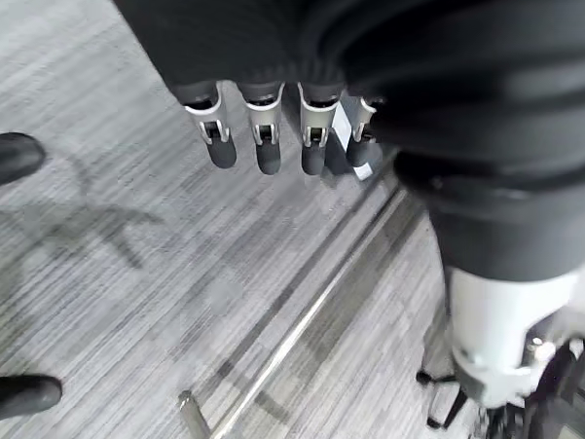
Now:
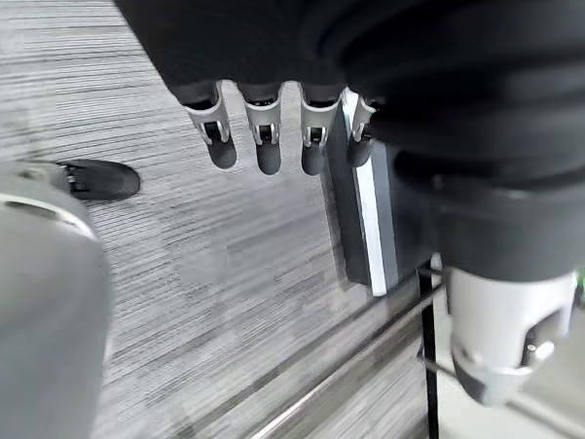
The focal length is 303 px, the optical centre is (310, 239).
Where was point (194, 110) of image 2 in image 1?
on the gripper
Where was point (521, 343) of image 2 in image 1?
on the gripper
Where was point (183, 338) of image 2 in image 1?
[178, 291]
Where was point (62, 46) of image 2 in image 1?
out of view
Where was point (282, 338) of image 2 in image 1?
[283, 257]
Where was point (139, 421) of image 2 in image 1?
[174, 374]
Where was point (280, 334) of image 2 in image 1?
[279, 254]
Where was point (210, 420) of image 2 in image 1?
[243, 351]
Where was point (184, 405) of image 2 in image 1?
[211, 347]
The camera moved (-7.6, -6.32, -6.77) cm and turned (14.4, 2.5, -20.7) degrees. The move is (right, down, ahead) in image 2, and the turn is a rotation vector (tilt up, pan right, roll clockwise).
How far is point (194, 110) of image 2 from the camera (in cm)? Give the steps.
Match in image 1: it moves with the camera, so can't triangulate
Estimated depth ≈ 12.4 cm
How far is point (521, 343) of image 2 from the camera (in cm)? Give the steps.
Match in image 1: it moves with the camera, so can't triangulate
Estimated depth ≈ 6.6 cm
